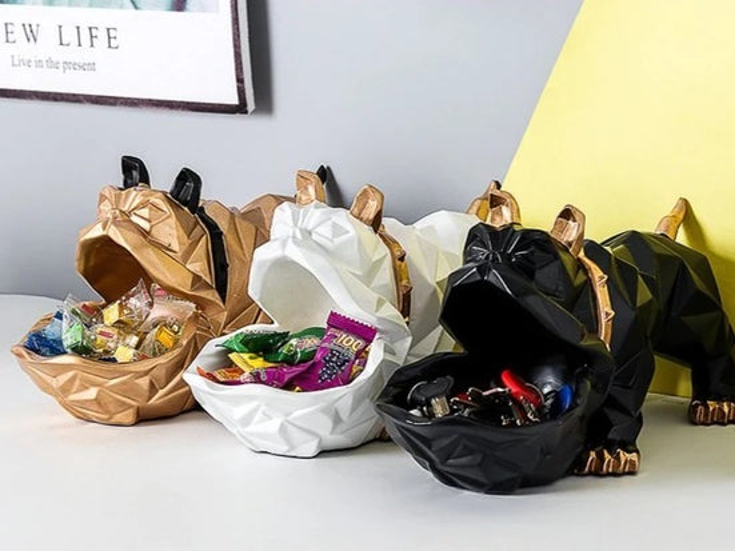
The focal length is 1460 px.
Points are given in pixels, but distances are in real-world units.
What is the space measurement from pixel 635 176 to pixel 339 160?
0.27 meters

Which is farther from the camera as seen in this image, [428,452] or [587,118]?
[587,118]

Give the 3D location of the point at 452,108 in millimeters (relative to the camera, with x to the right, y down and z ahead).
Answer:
(68, -133, 1166)

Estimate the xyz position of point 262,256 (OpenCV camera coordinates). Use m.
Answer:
(-0.07, -0.01, 0.99)

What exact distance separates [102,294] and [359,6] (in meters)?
0.31

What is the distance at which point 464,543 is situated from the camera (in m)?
0.83

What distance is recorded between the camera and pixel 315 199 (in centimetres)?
106

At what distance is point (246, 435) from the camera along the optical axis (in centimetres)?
98

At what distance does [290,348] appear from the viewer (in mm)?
1014

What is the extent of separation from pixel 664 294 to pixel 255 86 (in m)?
0.44

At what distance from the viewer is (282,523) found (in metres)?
0.87

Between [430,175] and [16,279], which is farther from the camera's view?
[16,279]

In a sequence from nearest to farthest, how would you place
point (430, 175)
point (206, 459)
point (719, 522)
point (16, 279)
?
1. point (719, 522)
2. point (206, 459)
3. point (430, 175)
4. point (16, 279)

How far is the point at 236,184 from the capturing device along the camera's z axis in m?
1.29

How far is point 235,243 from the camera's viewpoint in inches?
42.8

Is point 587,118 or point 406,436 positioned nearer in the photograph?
point 406,436

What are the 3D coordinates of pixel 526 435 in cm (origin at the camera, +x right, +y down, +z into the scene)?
(9, 9, 86)

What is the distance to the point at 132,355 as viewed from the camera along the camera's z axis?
1057 millimetres

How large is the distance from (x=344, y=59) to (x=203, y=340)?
28cm

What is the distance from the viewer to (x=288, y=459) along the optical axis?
0.98 m

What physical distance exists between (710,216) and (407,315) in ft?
0.77

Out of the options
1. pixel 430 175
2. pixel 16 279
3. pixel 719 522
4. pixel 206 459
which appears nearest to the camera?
pixel 719 522

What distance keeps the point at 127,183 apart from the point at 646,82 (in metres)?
0.40
